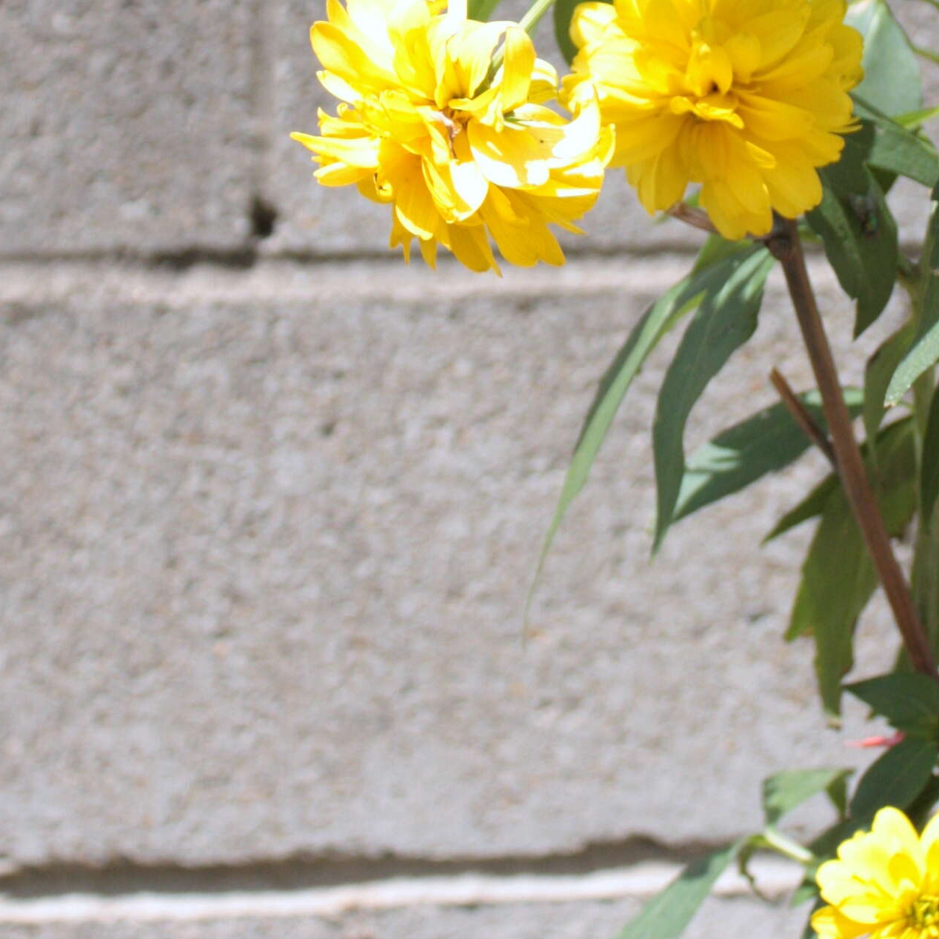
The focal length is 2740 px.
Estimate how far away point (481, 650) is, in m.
1.20
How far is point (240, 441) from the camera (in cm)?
119.0
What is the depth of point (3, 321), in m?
1.18
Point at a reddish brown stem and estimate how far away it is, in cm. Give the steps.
Location: (851, 450)
Edge pixels: (778, 222), (930, 678)
Apparent size = √((930 − 778)² + (678 − 222)²) = 481 px
Physical size ≈ 12.4 cm
Distance from the camera = focal length × physical size ÷ apparent size = 2740 × 12.4 ÷ 481 = 70.6 cm
